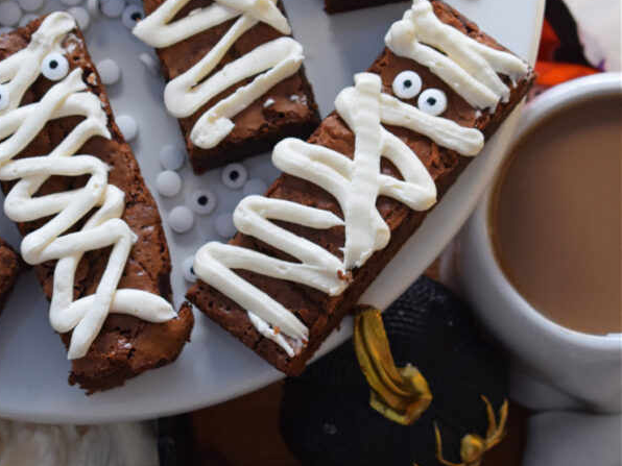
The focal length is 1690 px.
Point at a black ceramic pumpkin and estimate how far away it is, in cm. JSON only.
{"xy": [402, 400], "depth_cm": 49.6}
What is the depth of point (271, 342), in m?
0.480
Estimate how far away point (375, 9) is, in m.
0.506
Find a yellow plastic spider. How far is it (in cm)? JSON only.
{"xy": [468, 454], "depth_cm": 53.1}
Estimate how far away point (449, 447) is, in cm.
53.2
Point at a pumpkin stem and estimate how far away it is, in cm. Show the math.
Pixel: (386, 374)
Edges: (356, 312), (413, 421)
Size in pixels = sqrt((413 - 356)^2 + (421 - 312)^2) = 123 px
True size: about 3.6 cm
Depth = focal length * true size / size in pixels = 1690 * 3.6 / 123 = 49.5 cm
